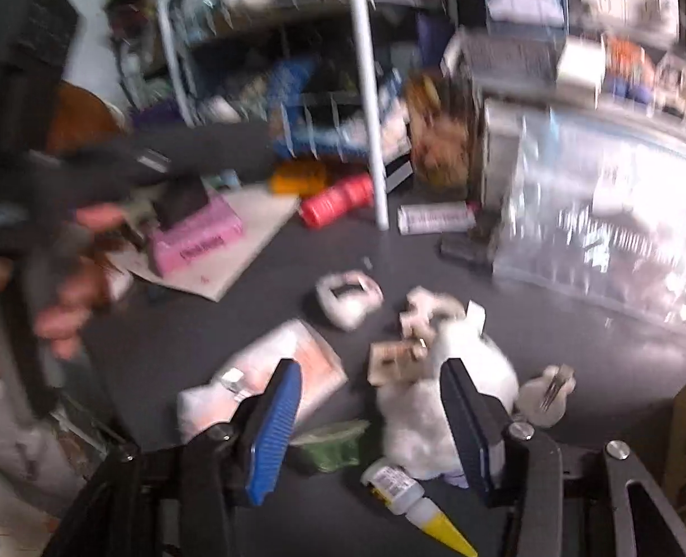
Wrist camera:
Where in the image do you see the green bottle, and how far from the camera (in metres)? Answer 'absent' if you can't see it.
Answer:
absent
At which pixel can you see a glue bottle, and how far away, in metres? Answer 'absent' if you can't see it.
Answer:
(x=417, y=508), 0.149 metres
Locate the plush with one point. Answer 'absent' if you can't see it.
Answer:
(x=428, y=402)
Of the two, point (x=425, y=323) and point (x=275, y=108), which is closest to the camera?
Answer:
Point (x=425, y=323).
